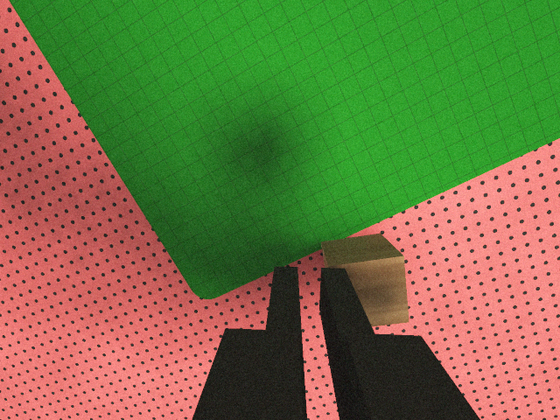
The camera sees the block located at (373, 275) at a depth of 139 millimetres.
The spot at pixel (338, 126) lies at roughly 160 millimetres from the camera.
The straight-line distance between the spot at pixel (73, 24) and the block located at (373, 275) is 212 millimetres.
